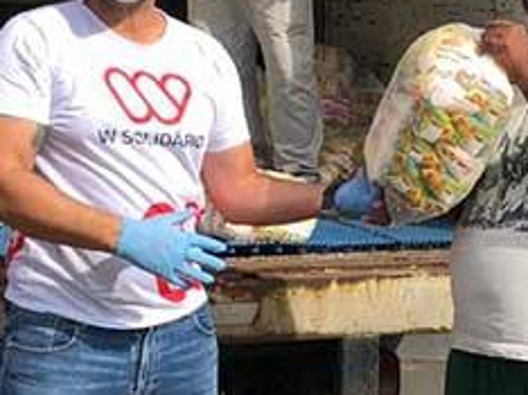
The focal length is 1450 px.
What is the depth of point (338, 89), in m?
5.438
